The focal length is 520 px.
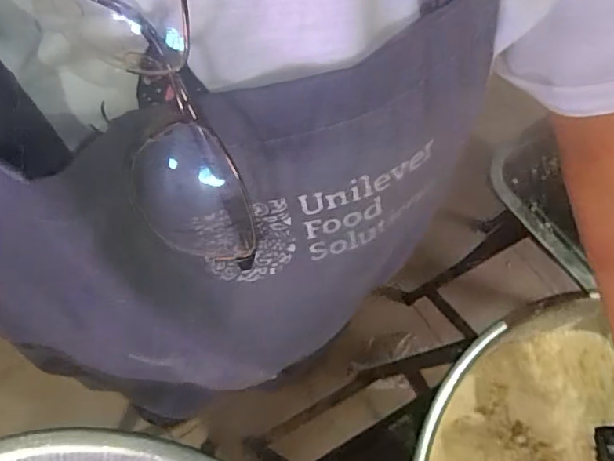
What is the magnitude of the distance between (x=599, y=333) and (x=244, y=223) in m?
0.35

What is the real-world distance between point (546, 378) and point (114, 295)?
0.34 metres

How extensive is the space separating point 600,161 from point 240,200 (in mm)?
228

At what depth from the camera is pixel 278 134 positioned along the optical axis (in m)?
0.17

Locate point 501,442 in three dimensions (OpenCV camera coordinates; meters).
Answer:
(0.124, 0.137, 0.394)

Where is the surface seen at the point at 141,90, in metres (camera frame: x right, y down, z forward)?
(-0.056, -0.047, 0.163)

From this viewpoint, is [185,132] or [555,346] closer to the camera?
[185,132]

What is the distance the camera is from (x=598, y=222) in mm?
330

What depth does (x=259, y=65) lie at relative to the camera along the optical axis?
16.5 cm

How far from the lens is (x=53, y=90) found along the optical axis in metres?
0.16

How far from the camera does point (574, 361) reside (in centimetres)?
42.0

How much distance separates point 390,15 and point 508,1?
0.05 m

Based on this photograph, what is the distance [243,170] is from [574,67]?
0.19 m

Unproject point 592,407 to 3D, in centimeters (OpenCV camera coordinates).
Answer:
(19.0, 11.7, 41.3)

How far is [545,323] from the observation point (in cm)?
42.6

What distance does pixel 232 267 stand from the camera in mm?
207

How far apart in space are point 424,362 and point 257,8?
0.87 metres

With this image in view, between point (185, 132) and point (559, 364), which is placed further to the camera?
point (559, 364)

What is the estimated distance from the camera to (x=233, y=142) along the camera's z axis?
173 millimetres

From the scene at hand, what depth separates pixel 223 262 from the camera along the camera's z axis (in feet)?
0.67
